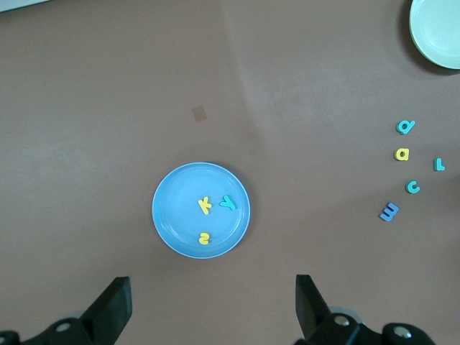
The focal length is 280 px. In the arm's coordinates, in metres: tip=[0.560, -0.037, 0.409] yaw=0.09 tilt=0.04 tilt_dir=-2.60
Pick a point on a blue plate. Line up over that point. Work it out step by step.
Blue plate: pixel (202, 209)
Where the gripper would land: (234, 185)
Error right in the image ≈ -0.067 m
Error up in the image ≈ -0.050 m
Image right, in the arm's axes = (cos(yaw), sin(yaw)) = (cos(0.09), sin(0.09)) = (0.996, 0.090)
Image up, in the arm's axes = (-sin(yaw), cos(yaw)) = (-0.090, 0.996)
Move = error right × image right + error up × image up = -0.067 × (0.996, 0.090) + (-0.050) × (-0.090, 0.996) = (-0.062, -0.056) m
New position = tip + move = (0.560, -0.037) + (-0.062, -0.056) = (0.498, -0.093) m
Distance to move = √((-0.062)² + (-0.056)²) = 0.084 m
Lined up before moving (within 0.02 m)? 0.084 ≥ 0.02, so no
